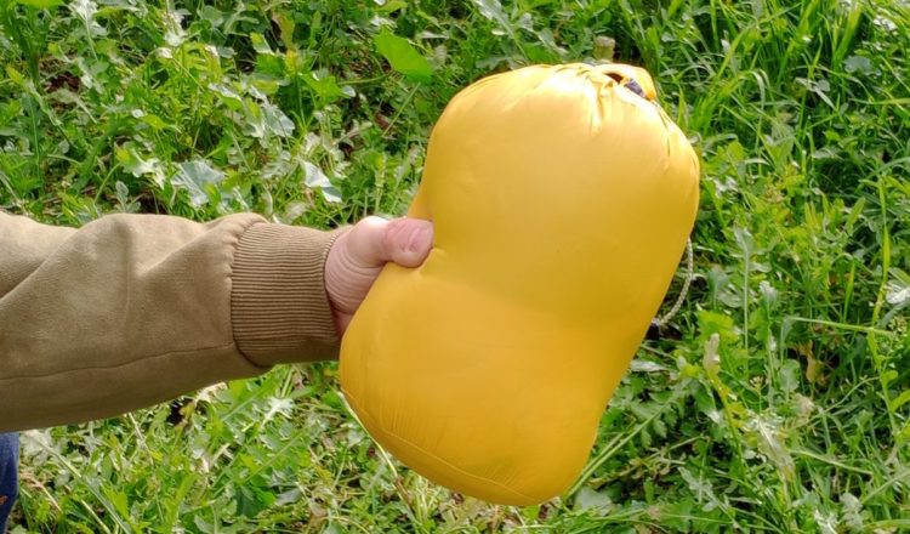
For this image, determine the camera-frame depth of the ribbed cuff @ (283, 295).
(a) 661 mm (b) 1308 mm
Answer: b
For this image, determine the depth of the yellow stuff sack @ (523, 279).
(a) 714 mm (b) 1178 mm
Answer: b
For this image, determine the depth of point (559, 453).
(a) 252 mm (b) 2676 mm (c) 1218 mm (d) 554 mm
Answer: c
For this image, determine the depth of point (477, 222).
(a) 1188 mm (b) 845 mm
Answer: a
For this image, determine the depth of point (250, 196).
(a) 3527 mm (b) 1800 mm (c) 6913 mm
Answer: b
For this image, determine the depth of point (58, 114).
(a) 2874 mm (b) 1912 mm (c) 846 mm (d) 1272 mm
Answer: b
